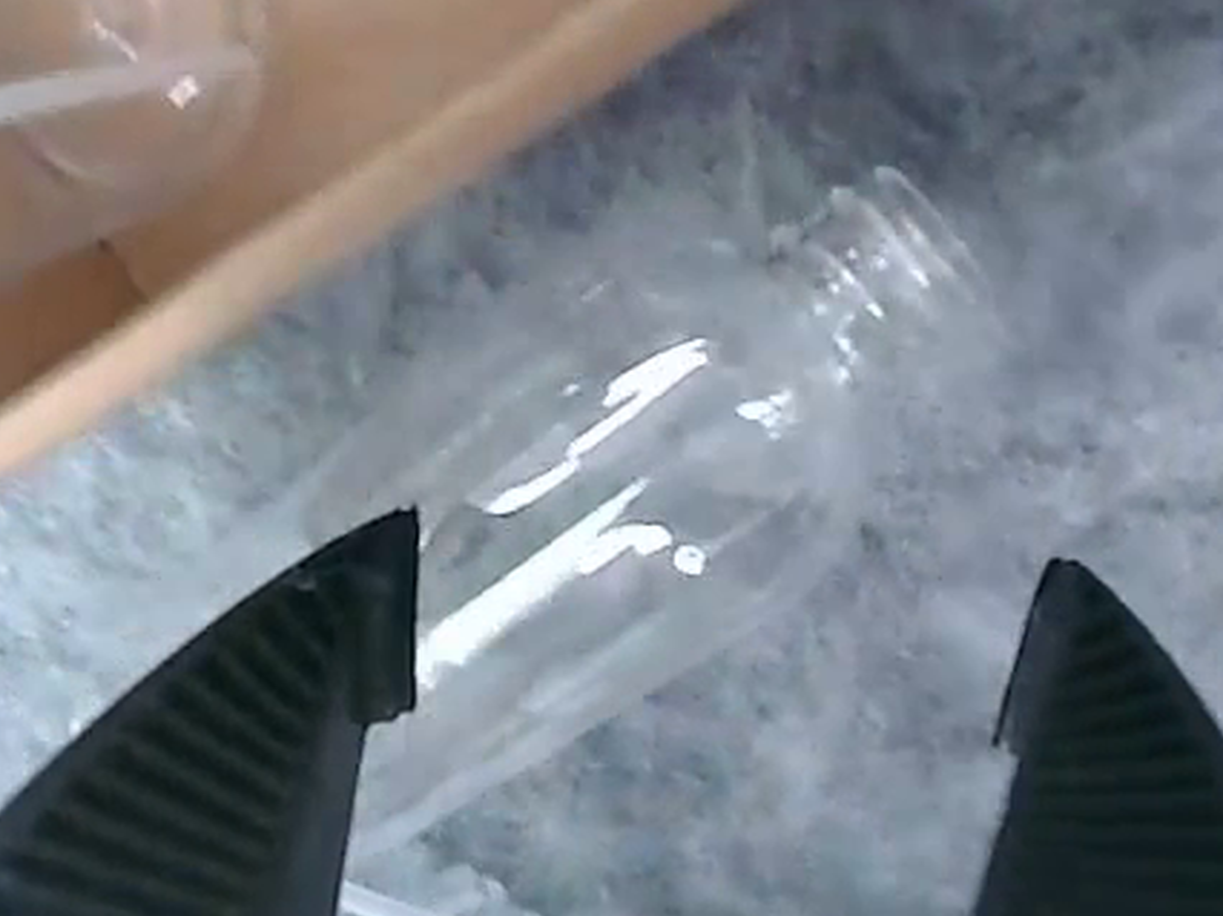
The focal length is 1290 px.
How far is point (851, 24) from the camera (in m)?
0.15
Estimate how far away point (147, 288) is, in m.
0.19
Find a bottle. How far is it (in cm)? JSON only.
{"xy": [627, 478], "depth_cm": 17.4}
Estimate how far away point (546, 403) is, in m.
0.18
